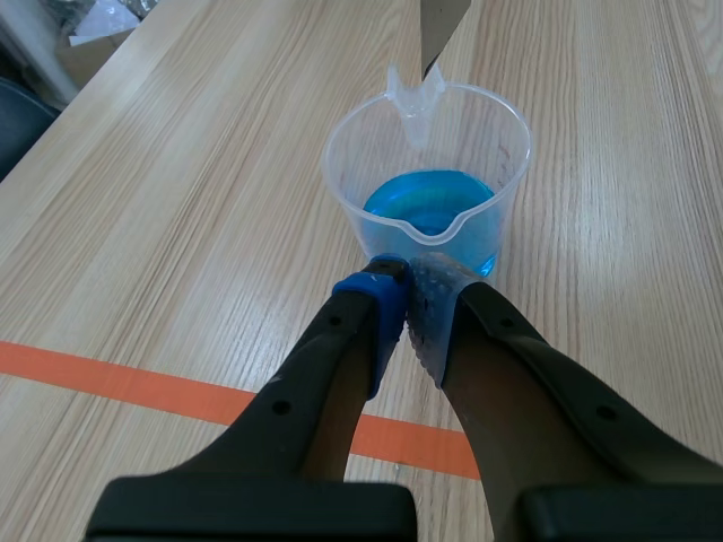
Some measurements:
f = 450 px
Next: depth of point (450,248) minus depth of point (311,453). [cm] Round it. Digits only. 12
What distance separates point (520,254) from the camera, in cm? Round it. Digits only. 26
Which is the closer of the two, point (129,328) or point (612,522)? point (612,522)
Distance of point (129,328) relative to point (612,522), in cm? Round it. Digits only. 29
how far away is point (358,465) from the camera in this shot
[cm] Round it. Digits only. 21
How far does point (450,248) sit from point (520,254), in cm? Round it. Digits only. 10
How far is point (545,134) from me, looking through this camera, in cm? Round it. Digits only. 31
